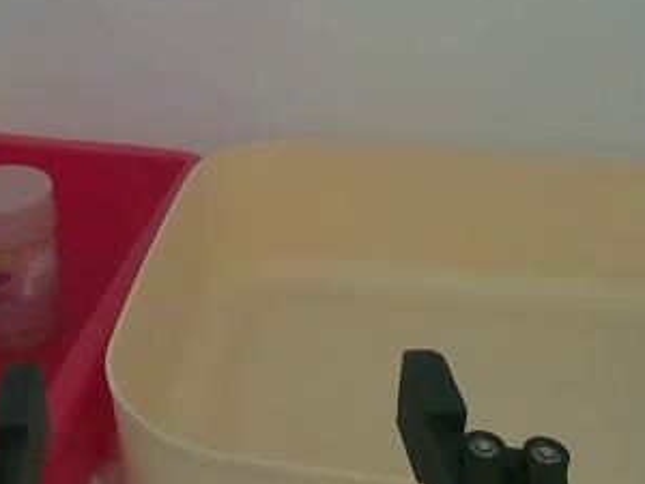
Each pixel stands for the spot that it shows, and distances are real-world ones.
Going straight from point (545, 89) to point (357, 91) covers 10 cm.
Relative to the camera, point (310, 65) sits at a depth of 47 cm.
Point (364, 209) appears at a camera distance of 45 cm.
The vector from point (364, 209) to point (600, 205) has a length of 11 cm.
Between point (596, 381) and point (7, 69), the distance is 36 cm.
